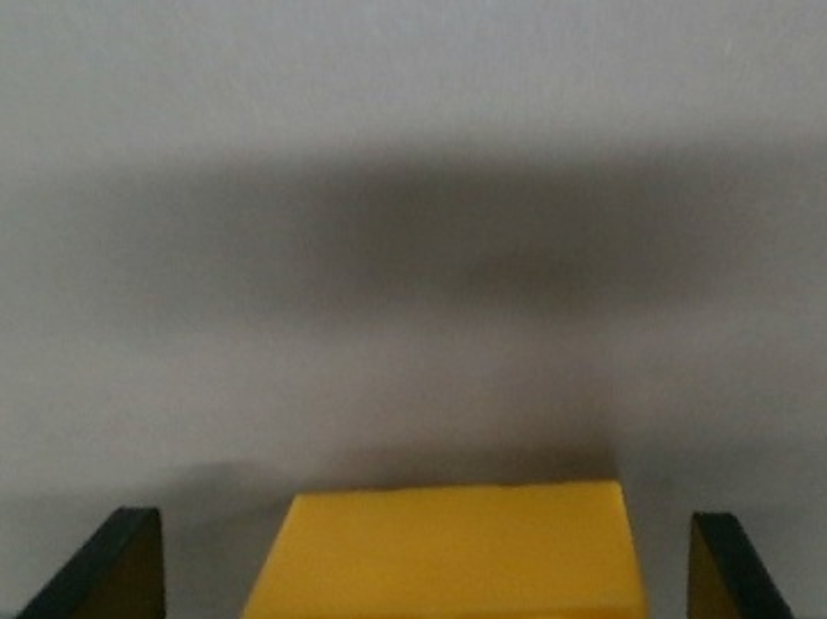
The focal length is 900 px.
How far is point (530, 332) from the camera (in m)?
0.163
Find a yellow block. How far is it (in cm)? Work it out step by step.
Location: (441, 610)
Opposite edges: (245, 609), (643, 609)
Span in the image = 643 − 245 = 398 px
Physical span ≈ 6.2 cm
Depth = focal length × physical span / span in the image = 900 × 6.2 / 398 = 14.0 cm
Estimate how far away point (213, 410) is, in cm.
16.7
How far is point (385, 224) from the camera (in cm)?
15.9
